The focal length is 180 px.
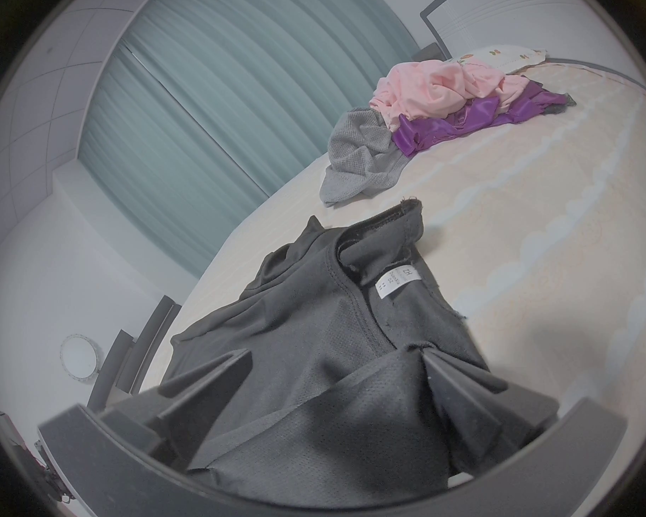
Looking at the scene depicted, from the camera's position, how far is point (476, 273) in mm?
92

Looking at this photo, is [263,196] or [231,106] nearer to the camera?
[231,106]

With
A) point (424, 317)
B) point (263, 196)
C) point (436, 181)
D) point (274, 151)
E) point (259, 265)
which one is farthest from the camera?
point (263, 196)

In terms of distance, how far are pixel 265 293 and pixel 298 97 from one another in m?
1.451

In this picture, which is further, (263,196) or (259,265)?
(263,196)

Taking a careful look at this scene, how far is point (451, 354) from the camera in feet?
0.234

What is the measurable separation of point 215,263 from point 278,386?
86.8 cm

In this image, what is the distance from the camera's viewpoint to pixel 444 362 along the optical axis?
0.064 m

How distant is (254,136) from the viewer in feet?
3.980

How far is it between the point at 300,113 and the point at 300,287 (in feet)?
4.739

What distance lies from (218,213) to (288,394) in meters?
1.918

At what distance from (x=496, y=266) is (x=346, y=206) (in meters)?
0.214

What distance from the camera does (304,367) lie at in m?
0.120

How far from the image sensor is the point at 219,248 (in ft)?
6.327

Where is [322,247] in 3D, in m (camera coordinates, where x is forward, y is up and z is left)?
(0.183, 0.011, 0.000)

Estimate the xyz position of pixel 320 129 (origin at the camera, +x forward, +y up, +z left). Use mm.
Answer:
(1188, 951, 24)

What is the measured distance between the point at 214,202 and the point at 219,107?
843 millimetres

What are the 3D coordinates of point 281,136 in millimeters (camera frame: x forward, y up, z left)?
(1223, 919, 321)

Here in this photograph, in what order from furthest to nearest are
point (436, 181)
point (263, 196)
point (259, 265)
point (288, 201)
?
point (263, 196) → point (288, 201) → point (259, 265) → point (436, 181)

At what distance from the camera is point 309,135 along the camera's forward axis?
47.92 inches

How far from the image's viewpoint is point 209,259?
2046 mm

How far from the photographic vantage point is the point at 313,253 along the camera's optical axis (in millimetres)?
187

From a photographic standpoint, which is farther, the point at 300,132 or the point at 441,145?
the point at 300,132
